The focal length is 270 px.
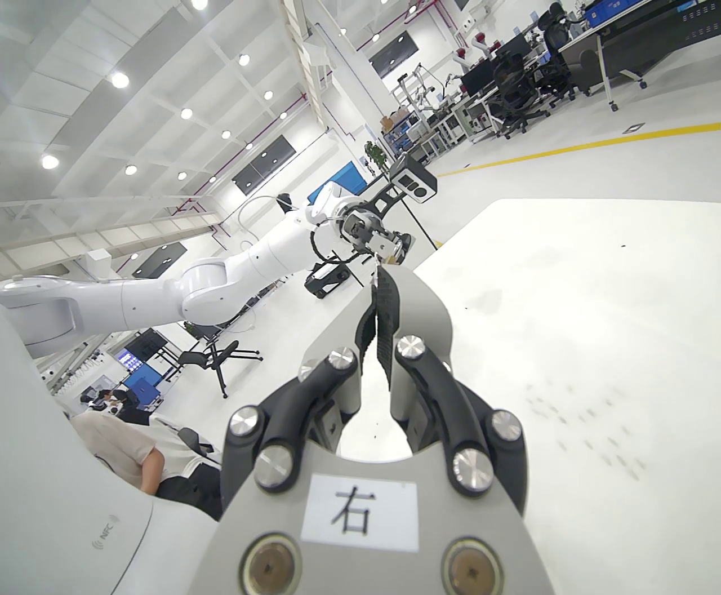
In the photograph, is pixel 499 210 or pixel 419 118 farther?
pixel 419 118

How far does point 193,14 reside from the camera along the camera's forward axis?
7.973 feet

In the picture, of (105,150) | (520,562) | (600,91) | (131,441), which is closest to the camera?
(520,562)

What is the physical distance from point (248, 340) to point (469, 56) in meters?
6.98

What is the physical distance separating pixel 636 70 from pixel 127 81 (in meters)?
4.88

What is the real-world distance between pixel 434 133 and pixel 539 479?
638.2 centimetres

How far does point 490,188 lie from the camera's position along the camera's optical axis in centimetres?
283.7

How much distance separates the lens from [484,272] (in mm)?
500

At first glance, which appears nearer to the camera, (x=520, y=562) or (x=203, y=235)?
(x=520, y=562)

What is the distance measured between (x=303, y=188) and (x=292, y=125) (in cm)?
139.1

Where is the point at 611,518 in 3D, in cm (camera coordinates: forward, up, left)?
(16.7, -16.1, -16.9)

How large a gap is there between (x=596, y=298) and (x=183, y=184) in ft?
23.04

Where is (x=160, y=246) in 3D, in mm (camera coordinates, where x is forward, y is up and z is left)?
(5303, 828, 4247)

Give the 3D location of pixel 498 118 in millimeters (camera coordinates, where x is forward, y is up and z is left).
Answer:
(3971, 2557, -2008)

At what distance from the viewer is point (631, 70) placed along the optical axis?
82.35 inches

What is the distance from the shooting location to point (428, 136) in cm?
549.8

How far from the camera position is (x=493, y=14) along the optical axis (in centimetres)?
448.7

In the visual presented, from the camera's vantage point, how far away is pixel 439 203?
143.46 inches

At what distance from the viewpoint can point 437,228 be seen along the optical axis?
9.863 feet

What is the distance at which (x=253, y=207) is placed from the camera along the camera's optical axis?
19.209ft

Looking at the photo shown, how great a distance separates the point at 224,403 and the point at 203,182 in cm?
476.1

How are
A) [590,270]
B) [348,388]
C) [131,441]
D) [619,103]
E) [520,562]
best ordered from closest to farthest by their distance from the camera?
[520,562]
[348,388]
[590,270]
[131,441]
[619,103]

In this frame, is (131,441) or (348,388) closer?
(348,388)
